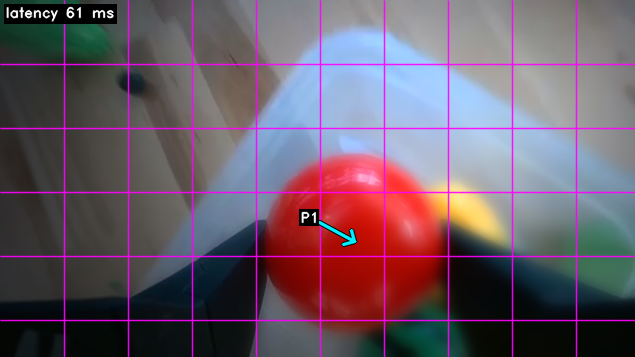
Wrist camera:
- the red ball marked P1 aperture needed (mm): 51
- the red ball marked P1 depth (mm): 84
